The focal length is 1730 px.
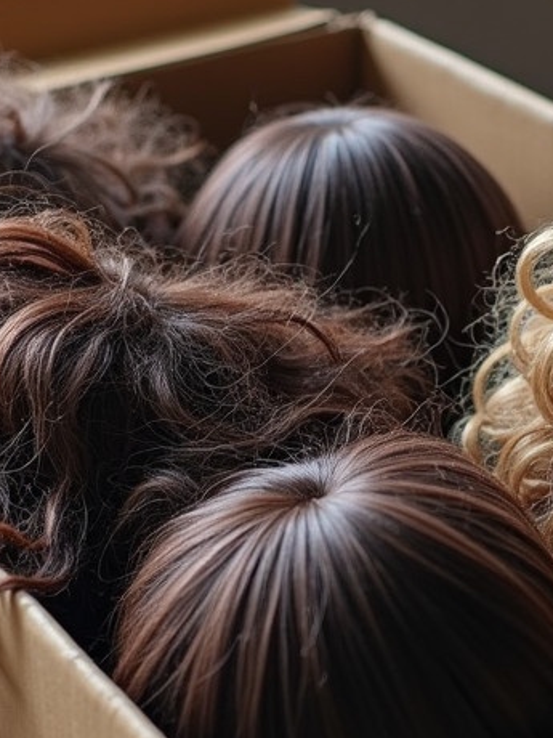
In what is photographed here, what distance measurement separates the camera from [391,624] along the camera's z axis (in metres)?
0.47

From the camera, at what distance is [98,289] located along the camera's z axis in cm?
61

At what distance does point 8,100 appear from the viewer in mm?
805

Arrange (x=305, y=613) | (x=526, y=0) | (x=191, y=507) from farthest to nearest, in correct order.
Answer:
(x=526, y=0) → (x=191, y=507) → (x=305, y=613)

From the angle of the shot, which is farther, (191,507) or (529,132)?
(529,132)

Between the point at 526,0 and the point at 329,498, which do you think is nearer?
the point at 329,498

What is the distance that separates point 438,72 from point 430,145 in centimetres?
16

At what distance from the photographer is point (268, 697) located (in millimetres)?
467

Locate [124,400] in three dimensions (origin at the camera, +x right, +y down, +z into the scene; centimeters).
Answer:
(-5, 1, 59)

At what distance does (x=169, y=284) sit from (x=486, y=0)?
119cm

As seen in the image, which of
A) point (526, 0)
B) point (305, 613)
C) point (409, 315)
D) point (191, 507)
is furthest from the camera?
point (526, 0)

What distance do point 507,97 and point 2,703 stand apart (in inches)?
18.8

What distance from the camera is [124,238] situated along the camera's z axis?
77cm

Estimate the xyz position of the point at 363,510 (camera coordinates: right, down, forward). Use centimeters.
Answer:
(2, 4, 49)

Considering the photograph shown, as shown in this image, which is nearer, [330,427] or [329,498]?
[329,498]

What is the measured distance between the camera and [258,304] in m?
0.64

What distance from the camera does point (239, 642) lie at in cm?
48

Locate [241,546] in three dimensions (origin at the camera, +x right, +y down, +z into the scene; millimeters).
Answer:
(-10, 51, 497)

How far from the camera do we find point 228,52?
98cm

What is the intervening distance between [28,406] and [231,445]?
0.23 feet

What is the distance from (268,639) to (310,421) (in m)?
0.16

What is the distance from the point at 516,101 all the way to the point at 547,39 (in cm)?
99

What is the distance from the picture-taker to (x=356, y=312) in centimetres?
69
